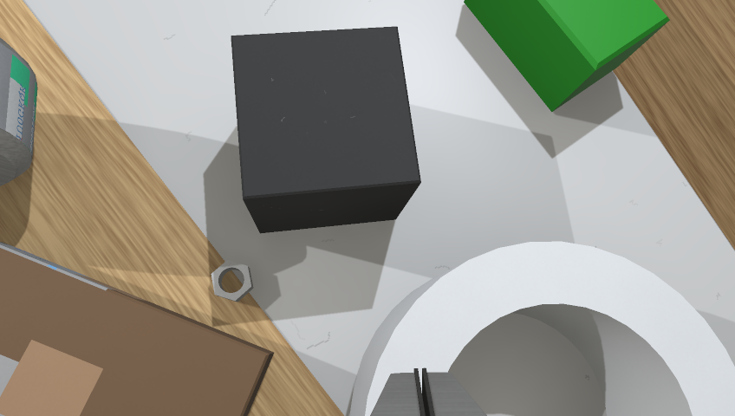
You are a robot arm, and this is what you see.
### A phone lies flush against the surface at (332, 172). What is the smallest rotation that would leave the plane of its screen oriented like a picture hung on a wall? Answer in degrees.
~90°

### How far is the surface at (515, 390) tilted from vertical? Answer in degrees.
~90°

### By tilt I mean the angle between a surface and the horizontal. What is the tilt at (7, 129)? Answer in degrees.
~84°

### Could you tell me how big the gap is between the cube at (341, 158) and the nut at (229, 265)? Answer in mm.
~13 mm

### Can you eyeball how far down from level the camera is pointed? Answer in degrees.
~75°

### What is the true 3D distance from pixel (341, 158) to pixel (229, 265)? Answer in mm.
~63 mm

